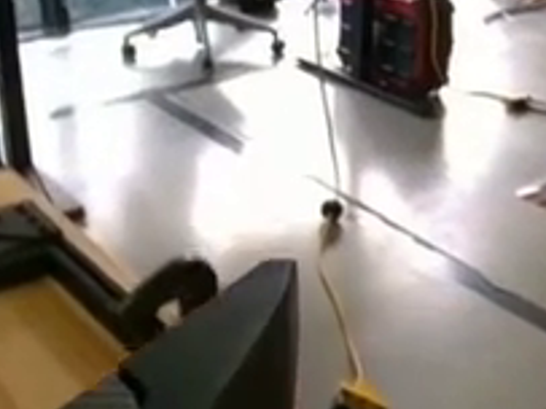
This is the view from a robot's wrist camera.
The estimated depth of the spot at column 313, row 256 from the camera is 7.5 ft.
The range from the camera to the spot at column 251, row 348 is 0.3 ft.
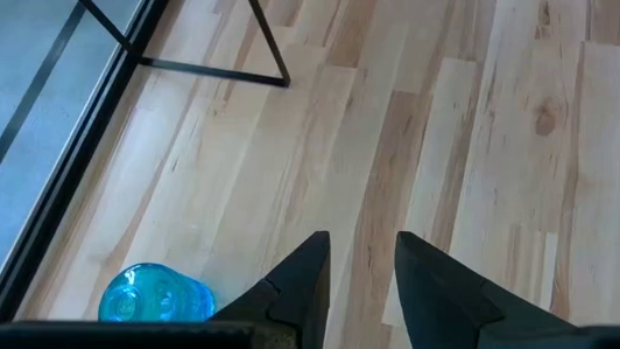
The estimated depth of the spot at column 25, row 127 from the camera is 5.5 ft.
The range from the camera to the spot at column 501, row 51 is 1.3 ft.
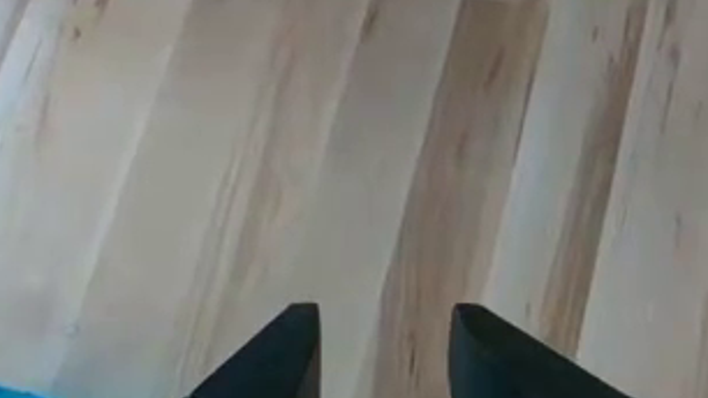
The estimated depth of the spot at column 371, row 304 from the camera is 1.1 ft.
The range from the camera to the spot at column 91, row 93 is 1.2 ft.
